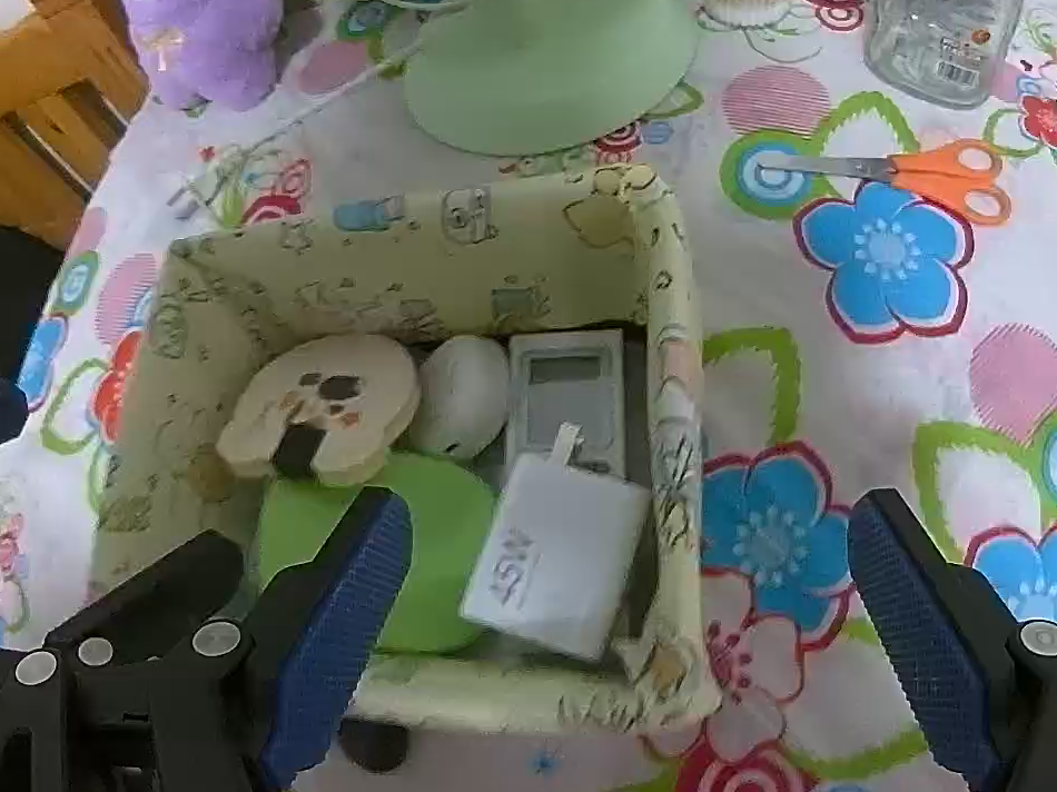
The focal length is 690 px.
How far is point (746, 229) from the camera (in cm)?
30.6
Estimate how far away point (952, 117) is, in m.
0.33
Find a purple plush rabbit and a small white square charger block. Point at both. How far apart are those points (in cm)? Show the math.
Purple plush rabbit: at (203, 21), depth ≈ 34.5 cm
Small white square charger block: at (550, 578), depth ≈ 19.1 cm
Gap across the image ≈ 36.3 cm
Depth gap = 34.5 - 19.1 = 15.4 cm
Total distance = √(gap across the image² + depth gap²) = √(36.3² + 15.4²) = 39.4 cm
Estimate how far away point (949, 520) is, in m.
0.23
